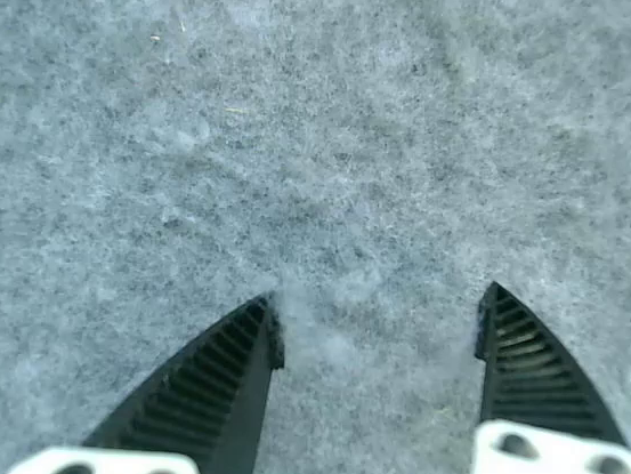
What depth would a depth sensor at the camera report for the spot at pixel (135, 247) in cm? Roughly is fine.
13
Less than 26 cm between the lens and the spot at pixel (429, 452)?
Yes.
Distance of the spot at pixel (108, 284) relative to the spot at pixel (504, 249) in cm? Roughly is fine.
10
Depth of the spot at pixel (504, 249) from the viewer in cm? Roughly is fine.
13
